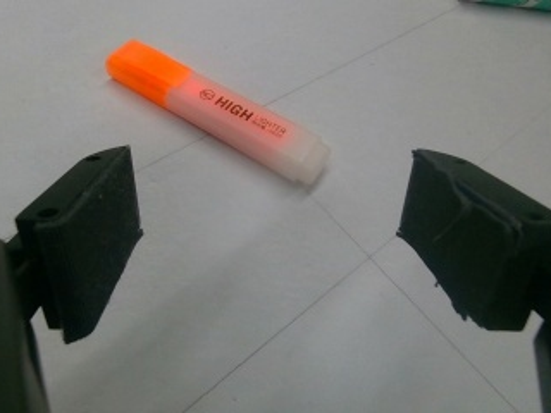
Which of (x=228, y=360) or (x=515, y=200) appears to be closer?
(x=515, y=200)

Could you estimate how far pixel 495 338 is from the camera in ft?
0.504

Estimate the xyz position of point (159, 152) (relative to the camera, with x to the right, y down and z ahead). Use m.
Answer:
(-0.055, -0.026, 0.172)

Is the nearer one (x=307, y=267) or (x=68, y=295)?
(x=68, y=295)

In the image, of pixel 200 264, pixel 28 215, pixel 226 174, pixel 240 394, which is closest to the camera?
pixel 28 215

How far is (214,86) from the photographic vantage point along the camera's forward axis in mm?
180

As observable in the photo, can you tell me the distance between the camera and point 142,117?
181 mm

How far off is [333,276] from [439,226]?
68 millimetres

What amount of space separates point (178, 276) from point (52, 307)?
72 mm

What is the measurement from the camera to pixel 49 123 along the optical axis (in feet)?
0.559

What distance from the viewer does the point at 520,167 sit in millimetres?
203

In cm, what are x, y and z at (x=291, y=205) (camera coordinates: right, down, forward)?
(0.7, 0.0, 16.9)

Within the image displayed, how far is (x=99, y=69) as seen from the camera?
19.3cm

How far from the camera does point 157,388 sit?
124 millimetres

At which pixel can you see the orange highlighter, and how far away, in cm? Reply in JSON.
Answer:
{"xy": [219, 112], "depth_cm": 17.3}

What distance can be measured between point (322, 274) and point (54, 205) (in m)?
0.109

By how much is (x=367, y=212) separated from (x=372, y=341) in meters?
0.057

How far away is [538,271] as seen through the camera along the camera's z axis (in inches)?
3.01
